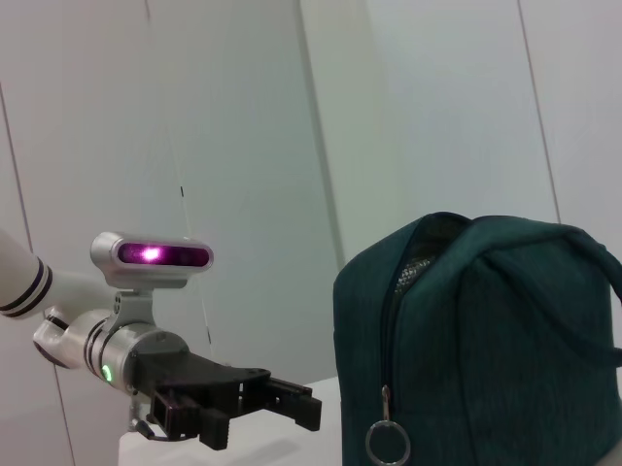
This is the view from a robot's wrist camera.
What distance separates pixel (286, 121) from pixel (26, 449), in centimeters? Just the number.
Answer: 101.0
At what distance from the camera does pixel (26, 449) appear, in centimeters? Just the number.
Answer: 140.3
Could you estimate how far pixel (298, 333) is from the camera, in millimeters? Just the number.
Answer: 1516
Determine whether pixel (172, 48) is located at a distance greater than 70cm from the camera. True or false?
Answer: true
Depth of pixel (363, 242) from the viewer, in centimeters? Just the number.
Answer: 137.0
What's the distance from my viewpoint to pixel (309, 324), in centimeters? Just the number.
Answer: 152.0
